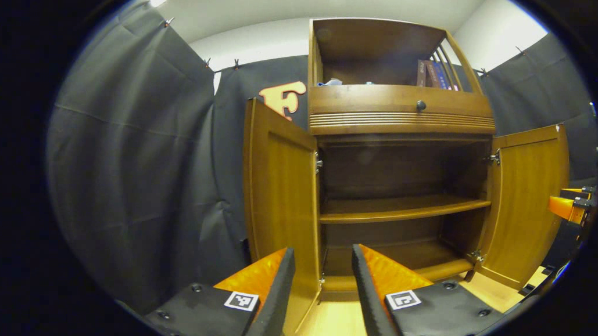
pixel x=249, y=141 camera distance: 0.08 metres
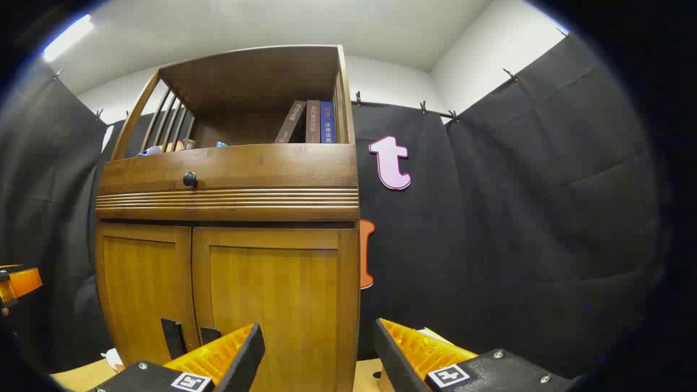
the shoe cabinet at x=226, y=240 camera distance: 0.33 metres
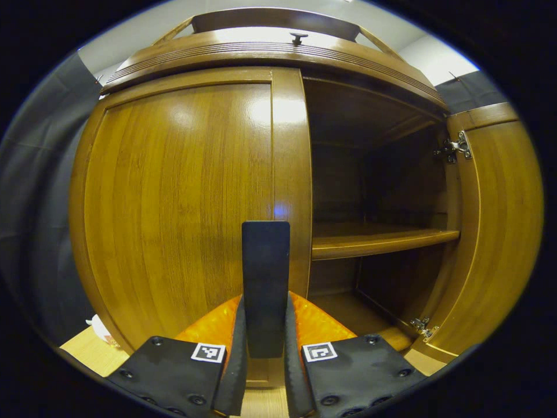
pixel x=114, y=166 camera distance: 0.12 metres
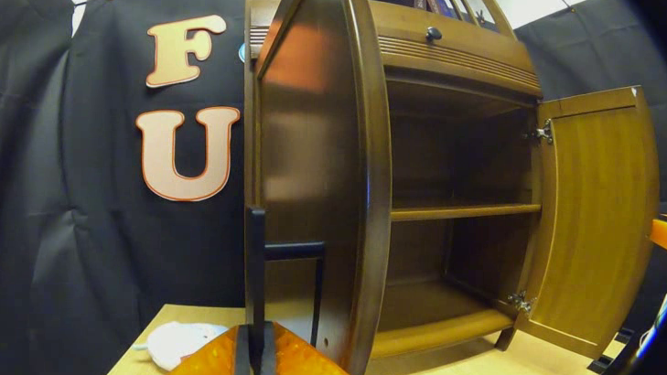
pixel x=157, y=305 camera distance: 0.75 metres
